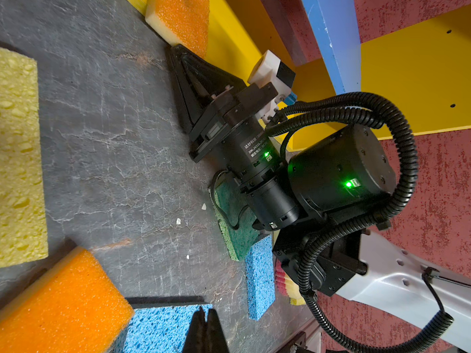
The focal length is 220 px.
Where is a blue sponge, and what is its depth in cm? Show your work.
Location: (259, 260)
Edge pixels: (258, 241), (262, 315)
Apparent size = sqrt((262 - 258)**2 + (315 - 241)**2) = 74 px
Physical size ~ 12.1 cm
Depth = focal length * physical size / apparent size = 220 * 12.1 / 74 = 36.0 cm
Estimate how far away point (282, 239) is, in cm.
23.9
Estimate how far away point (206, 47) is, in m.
0.265
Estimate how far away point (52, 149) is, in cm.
16.3
